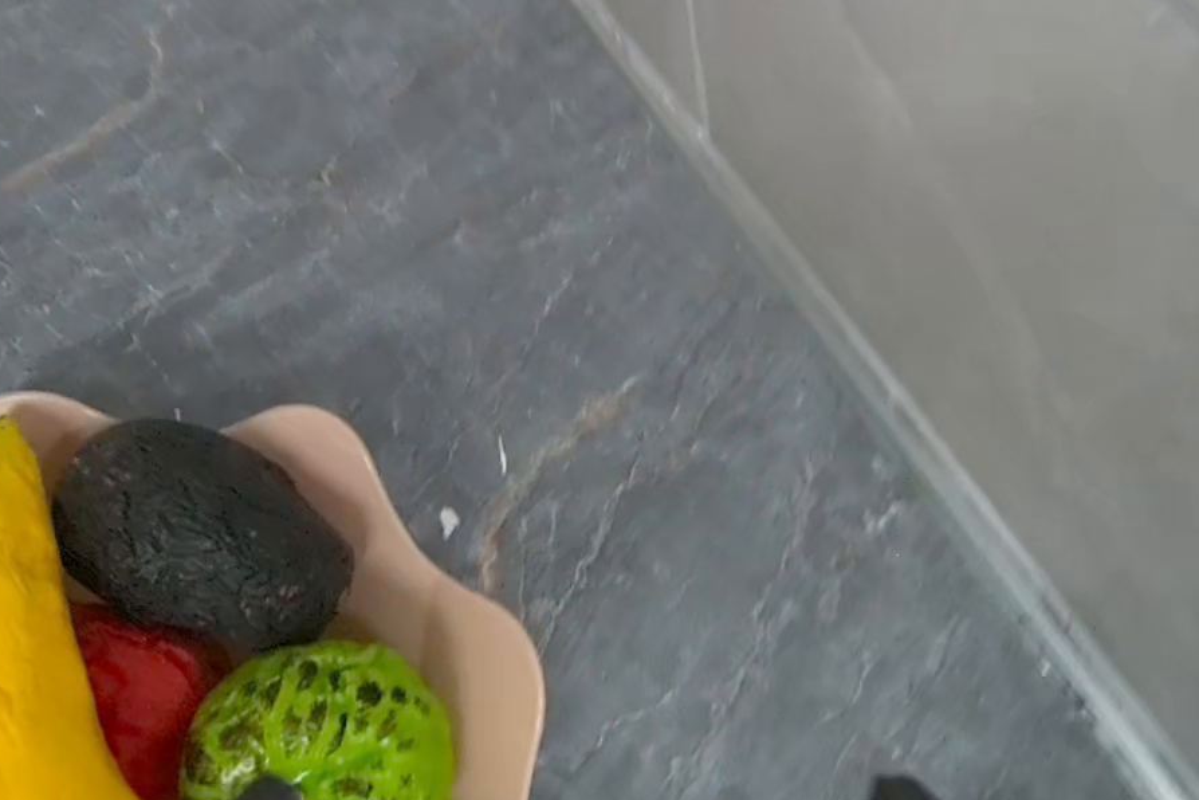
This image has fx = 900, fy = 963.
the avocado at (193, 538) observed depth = 25.2 centimetres
